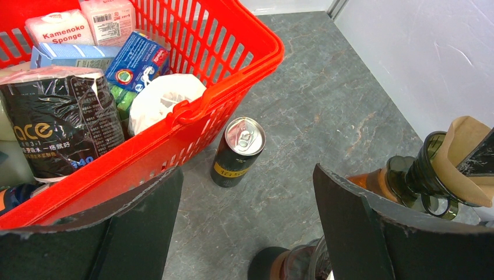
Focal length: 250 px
Operator: What would you say the width of the can seen at <242, 142> is? (Unit: inches) Roughly is fine. Just the number.
Robot: 2
Operator: Depth-wise, which is further back, the can seen at <242, 142> or the red basket?
Robot: can
